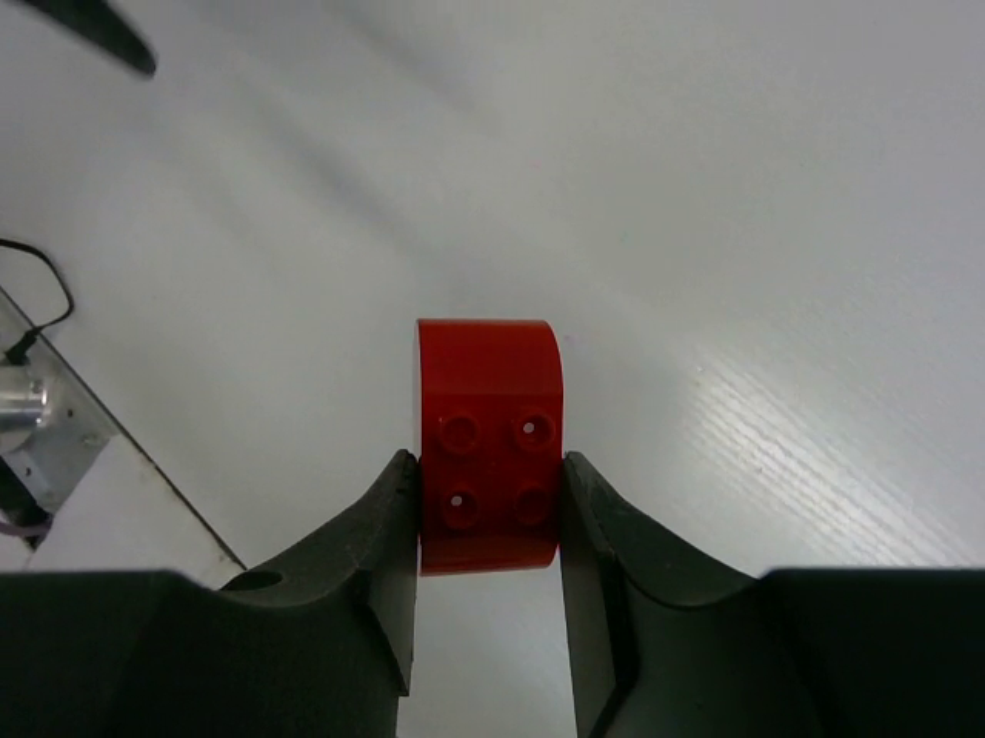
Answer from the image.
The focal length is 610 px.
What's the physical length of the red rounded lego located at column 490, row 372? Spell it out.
Fifty-eight millimetres
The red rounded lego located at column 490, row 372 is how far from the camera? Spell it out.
One hundred thirty-six millimetres
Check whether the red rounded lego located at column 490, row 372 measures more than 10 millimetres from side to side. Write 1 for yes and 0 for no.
1
